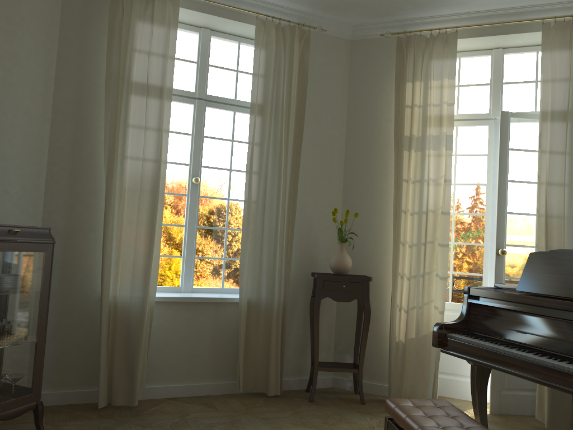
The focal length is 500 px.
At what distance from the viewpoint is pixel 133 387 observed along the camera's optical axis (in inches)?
153

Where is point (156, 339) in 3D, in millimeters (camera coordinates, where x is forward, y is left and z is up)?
(4228, 1104, -1056)

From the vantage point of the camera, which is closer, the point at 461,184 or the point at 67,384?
the point at 67,384

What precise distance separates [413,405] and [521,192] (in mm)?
2641

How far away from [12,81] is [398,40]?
10.9 feet

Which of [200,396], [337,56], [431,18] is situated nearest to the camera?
[200,396]

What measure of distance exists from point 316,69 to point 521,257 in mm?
2608

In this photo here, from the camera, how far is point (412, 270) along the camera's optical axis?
4.49m

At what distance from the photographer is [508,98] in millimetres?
4787

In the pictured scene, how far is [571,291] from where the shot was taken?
2.75 m

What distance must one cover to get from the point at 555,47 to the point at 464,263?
2061 millimetres

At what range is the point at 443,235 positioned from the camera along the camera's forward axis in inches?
175

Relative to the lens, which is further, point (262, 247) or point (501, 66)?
point (501, 66)

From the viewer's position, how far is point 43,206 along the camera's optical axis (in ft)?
12.8

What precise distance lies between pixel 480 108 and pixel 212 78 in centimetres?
264

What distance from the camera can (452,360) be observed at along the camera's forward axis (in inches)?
188

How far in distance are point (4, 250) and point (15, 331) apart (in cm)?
52

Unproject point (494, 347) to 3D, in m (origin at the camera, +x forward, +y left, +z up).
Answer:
(2.88, -1.21, -0.77)

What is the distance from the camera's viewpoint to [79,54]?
4054 millimetres

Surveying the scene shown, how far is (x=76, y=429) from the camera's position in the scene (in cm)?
344

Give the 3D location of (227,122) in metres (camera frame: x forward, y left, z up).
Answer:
(4.87, 0.58, 0.91)

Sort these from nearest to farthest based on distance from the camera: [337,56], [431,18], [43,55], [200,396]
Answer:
1. [43,55]
2. [200,396]
3. [431,18]
4. [337,56]

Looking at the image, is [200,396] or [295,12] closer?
[200,396]
